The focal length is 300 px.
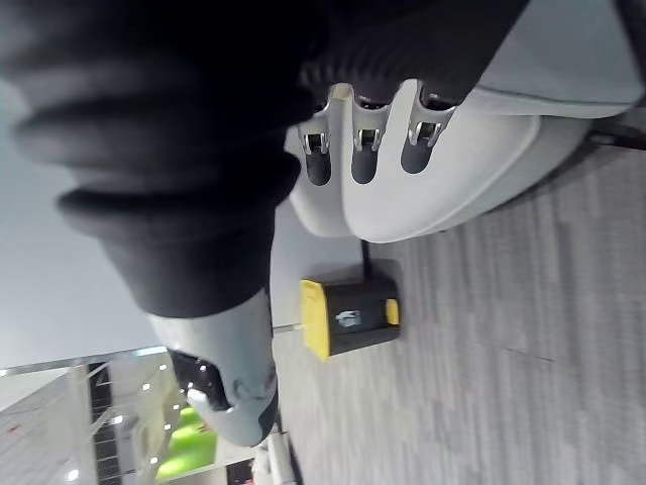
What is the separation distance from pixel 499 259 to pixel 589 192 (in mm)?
268

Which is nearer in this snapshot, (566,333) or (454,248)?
(566,333)

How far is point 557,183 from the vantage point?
67.3 centimetres

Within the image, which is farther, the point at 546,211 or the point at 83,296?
the point at 83,296

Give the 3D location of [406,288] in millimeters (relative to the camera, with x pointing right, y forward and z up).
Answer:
(379, 1265, -147)

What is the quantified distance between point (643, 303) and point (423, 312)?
0.666 metres

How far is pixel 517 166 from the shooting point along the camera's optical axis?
1.614 ft

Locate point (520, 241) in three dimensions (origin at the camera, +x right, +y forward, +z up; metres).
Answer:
(0.519, 0.770, 0.028)

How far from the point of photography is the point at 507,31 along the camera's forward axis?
2.48 inches

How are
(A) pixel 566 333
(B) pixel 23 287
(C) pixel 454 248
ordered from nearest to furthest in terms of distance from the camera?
(A) pixel 566 333, (C) pixel 454 248, (B) pixel 23 287

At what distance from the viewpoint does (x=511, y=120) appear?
41.2cm

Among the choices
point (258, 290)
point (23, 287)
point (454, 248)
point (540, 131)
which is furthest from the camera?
point (23, 287)

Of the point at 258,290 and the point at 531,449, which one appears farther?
the point at 531,449

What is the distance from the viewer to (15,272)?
1262 mm

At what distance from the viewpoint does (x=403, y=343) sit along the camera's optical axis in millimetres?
1306

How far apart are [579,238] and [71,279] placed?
1.765m

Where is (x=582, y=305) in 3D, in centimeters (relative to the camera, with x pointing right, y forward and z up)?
(56.6, 64.0, -11.1)

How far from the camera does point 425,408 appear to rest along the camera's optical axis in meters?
1.186

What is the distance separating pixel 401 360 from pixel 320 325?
38.3 centimetres

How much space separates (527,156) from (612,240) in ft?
0.943

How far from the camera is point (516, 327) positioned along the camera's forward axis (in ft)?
2.611

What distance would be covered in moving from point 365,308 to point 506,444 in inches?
27.24

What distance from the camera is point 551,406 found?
0.717m
